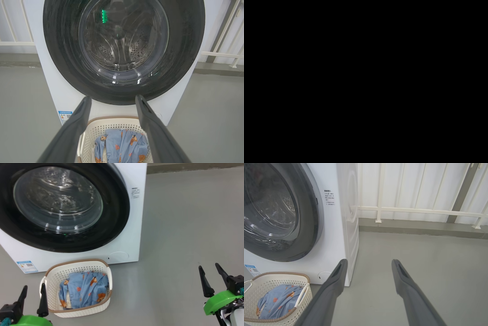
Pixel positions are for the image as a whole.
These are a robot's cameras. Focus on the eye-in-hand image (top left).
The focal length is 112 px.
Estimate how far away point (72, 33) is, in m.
0.344
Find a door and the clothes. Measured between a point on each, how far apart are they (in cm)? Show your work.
Door: at (67, 56), depth: about 36.4 cm
Clothes: at (121, 145), depth: about 44.2 cm
Gap in the image plane: about 38.3 cm
Depth gap = 44.2 - 36.4 = 7.8 cm
Total distance = sqrt(gap in the image plane^2 + depth gap^2) = sqrt(38.3^2 + 7.8^2) = 39.1 cm
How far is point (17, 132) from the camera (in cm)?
54.7
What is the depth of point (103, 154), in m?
0.433
